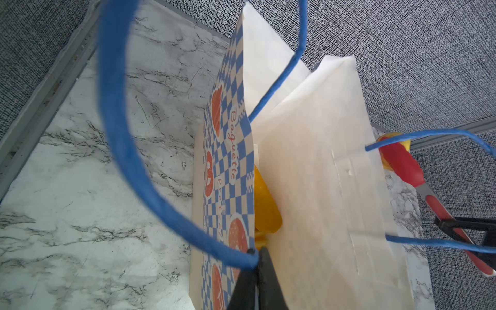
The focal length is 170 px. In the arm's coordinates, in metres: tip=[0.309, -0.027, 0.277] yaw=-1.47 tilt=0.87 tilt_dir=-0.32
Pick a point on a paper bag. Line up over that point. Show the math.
Paper bag: at (340, 268)
Going straight down, the gripper lands at: (252, 258)
Error right in the image ~ 0.109 m
Error up in the image ~ -0.025 m
Image right, in the arm's axes = (cos(yaw), sin(yaw)) = (cos(-1.47), sin(-1.47)) = (0.101, -0.995)
Image up, in the arm's axes = (-sin(yaw), cos(yaw)) = (0.995, 0.101)
Move = error right * image right + error up * image up = 0.109 * (0.101, -0.995) + (-0.025) * (0.995, 0.101) = (-0.014, -0.111) m
Target = tip + move = (0.309, -0.027) + (-0.014, -0.111) = (0.295, -0.138) m
Length of the move = sqrt((-0.014)**2 + (-0.111)**2) = 0.112 m
Lined up before the move (within 0.02 m)? 0.112 >= 0.02, so no
